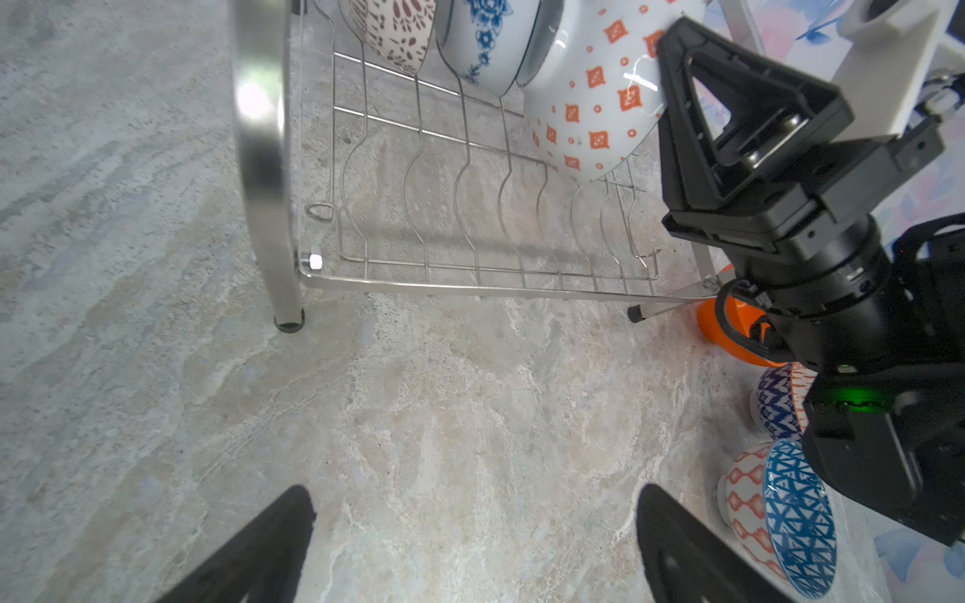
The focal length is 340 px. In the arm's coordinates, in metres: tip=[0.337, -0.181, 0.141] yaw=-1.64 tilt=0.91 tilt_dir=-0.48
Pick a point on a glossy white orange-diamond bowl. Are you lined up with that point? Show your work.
Glossy white orange-diamond bowl: pixel (584, 104)
Where the gripper would land if lowered straight down: (379, 464)
Error right in the image ≈ 0.065 m
Error up in the image ≈ 0.171 m
Image right, in the arm's axes = (cos(yaw), sin(yaw)) = (cos(-1.64), sin(-1.64)) = (-0.069, -0.998)
Image up, in the arm's axes = (-sin(yaw), cos(yaw)) = (0.998, -0.069)
Move = error right * image right + error up * image up = 0.065 * (-0.069, -0.998) + 0.171 * (0.998, -0.069) = (0.166, -0.077) m
Target = tip + move = (0.337, -0.181) + (0.166, -0.077) = (0.503, -0.258) m
Distance to move = sqrt(0.166^2 + (-0.077)^2) = 0.183 m
Lined up (within 0.02 m)? 0.183 >= 0.02, so no
